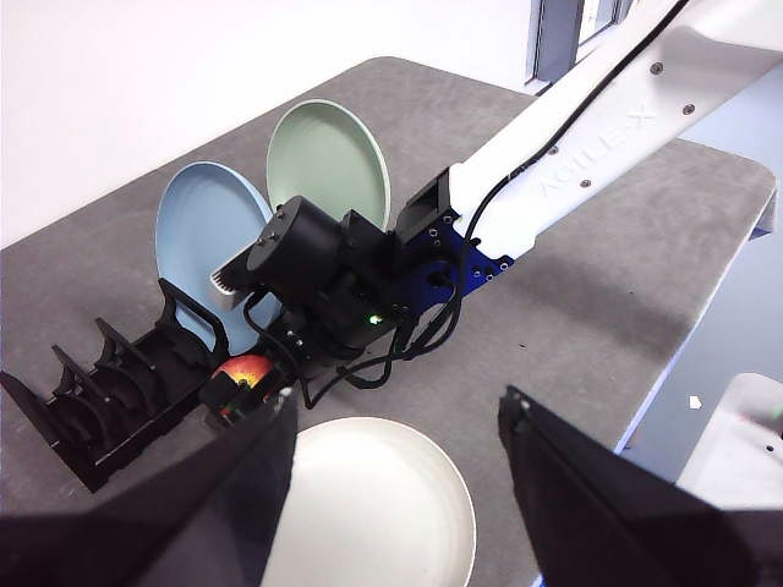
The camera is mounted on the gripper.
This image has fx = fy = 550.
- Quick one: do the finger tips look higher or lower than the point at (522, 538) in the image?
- Higher.
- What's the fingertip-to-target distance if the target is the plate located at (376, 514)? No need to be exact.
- About 375 mm.
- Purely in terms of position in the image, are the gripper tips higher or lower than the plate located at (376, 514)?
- Higher.
